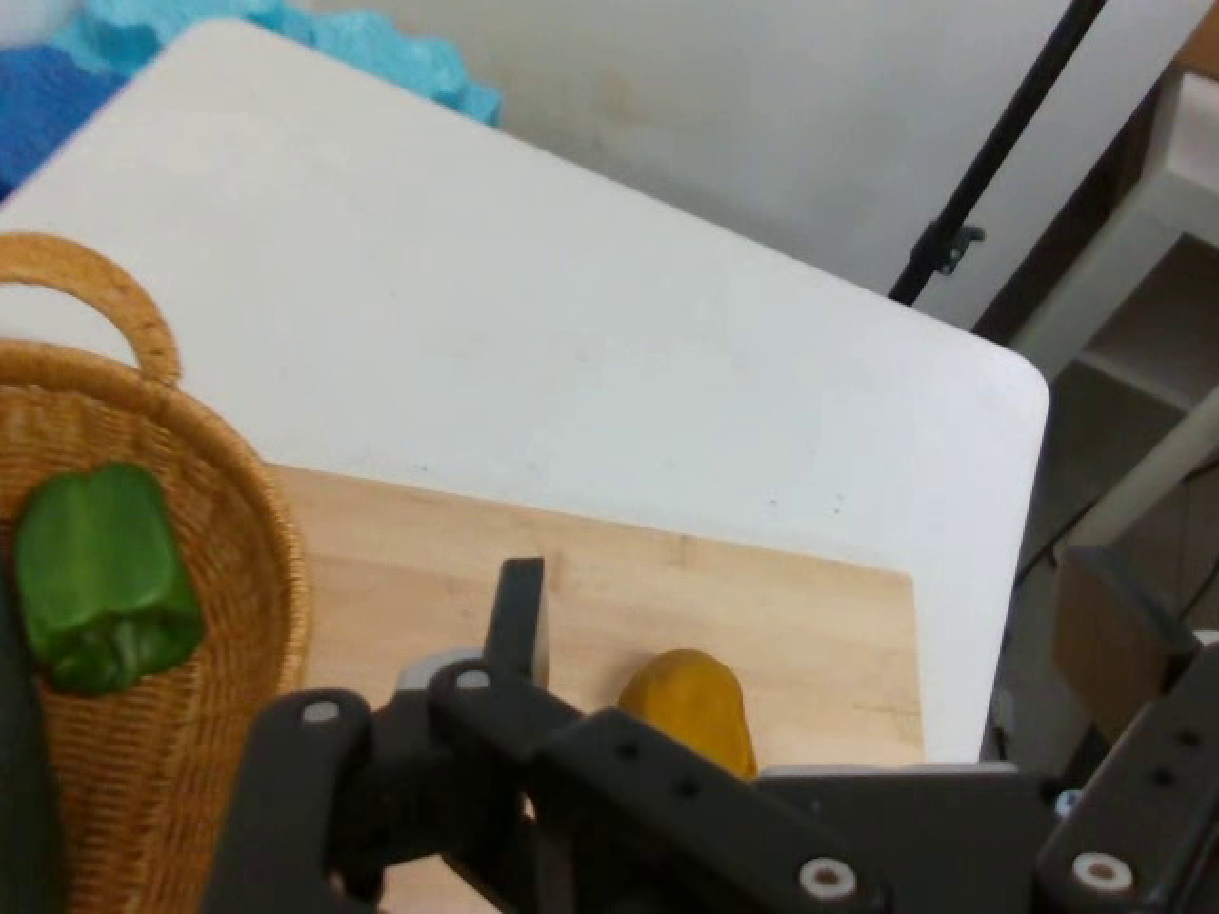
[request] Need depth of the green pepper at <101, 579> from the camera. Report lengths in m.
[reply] Approximately 0.449 metres
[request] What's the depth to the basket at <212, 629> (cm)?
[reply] Approximately 50.7 centimetres
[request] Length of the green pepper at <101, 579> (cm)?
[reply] Approximately 9.0 centimetres
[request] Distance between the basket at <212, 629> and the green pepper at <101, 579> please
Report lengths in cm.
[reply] Approximately 6.8 centimetres
